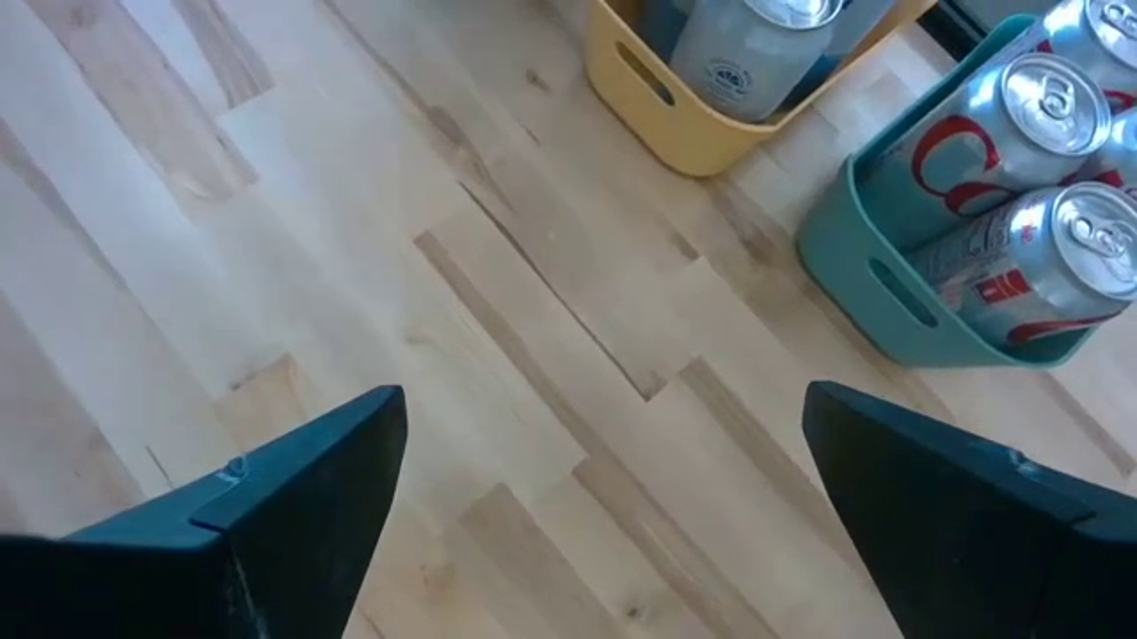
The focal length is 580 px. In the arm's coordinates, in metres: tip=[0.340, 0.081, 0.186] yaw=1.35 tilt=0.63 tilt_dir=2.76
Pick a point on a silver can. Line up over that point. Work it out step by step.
Silver can: at (1004, 141)
Spot straight below the gripper: (539, 449)
Offset right in the picture ≈ 0.200 m
Offset up in the picture ≈ 0.134 m
Picture right, in the arm's axes = (cos(yaw), sin(yaw)) = (cos(1.35), sin(1.35)) = (0.219, 0.976)
Picture up, in the arm's axes = (-sin(yaw), cos(yaw)) = (-0.976, 0.219)
Move = offset right × picture right + offset up × picture up = 0.200 × (0.219, 0.976) + 0.134 × (-0.976, 0.219) = (-0.087, 0.225) m
Target = tip + move = (0.340, 0.081) + (-0.087, 0.225) = (0.253, 0.306) m
Distance to move = √((-0.087)² + 0.225²) = 0.241 m
Lined up to begin with (within 0.02 m)? 0.241 ≥ 0.02, so no
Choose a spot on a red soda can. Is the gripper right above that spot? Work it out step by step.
Red soda can: at (1111, 165)
Spot straight below the gripper: (539, 449)
Offset right in the picture ≈ 0.260 m
Offset up in the picture ≈ 0.128 m
Picture right, in the arm's axes = (cos(yaw), sin(yaw)) = (cos(1.35), sin(1.35)) = (0.219, 0.976)
Picture up, in the arm's axes = (-sin(yaw), cos(yaw)) = (-0.976, 0.219)
Move = offset right × picture right + offset up × picture up = 0.260 × (0.219, 0.976) + 0.128 × (-0.976, 0.219) = (-0.068, 0.282) m
Target = tip + move = (0.340, 0.081) + (-0.068, 0.282) = (0.272, 0.363) m
Distance to move = √((-0.068)² + 0.282²) = 0.290 m
Lined up (within 0.02 m)? 0.290 ≥ 0.02, so no
